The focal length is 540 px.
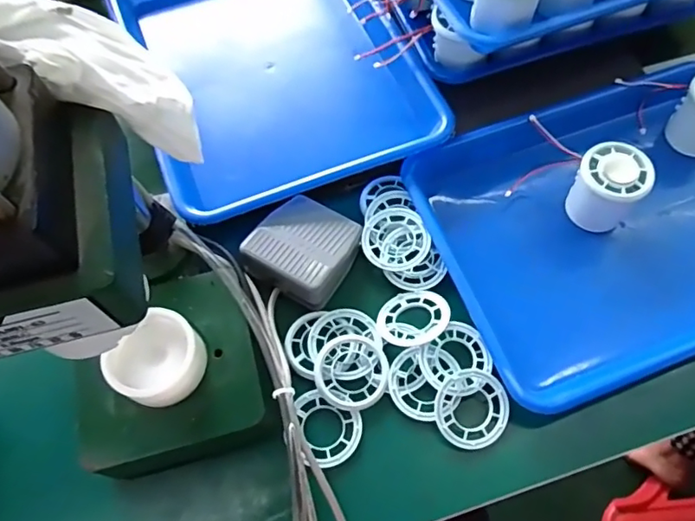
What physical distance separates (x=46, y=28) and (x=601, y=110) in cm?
46.4

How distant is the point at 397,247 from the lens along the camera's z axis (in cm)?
45.9

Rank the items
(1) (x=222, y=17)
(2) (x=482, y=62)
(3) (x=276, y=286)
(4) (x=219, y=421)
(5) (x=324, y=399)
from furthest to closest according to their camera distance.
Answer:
1. (1) (x=222, y=17)
2. (2) (x=482, y=62)
3. (3) (x=276, y=286)
4. (5) (x=324, y=399)
5. (4) (x=219, y=421)

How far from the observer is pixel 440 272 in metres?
0.452

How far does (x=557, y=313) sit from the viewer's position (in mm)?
443

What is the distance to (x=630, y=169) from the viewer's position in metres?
0.431

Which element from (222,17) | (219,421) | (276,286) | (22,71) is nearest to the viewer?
(22,71)

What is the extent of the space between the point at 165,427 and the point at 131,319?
0.183 metres

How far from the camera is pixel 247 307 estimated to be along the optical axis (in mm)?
400

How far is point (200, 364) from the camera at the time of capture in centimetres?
36.8

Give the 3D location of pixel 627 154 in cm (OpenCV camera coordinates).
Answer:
(23.0, -8.6, 43.9)

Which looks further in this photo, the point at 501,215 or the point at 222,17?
the point at 222,17

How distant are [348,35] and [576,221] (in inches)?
12.43

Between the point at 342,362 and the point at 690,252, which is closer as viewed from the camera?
the point at 342,362

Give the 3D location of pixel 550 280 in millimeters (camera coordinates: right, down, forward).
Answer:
(177, 18, 462)

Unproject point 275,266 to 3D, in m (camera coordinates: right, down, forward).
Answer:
(-0.057, 0.006, 0.438)

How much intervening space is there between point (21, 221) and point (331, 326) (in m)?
0.279

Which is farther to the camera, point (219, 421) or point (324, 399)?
point (324, 399)

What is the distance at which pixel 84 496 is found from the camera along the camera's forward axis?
0.406 meters

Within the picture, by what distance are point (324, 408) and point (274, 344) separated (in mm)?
64

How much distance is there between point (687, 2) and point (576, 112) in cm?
18.5

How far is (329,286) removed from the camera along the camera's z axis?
17.37 inches

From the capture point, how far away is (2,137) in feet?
0.584
